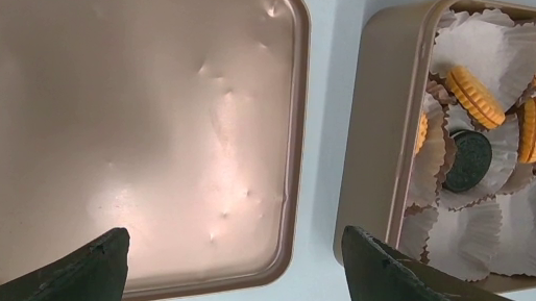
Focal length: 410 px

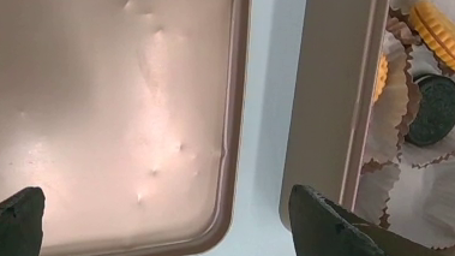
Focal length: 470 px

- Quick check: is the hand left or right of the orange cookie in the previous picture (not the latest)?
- left
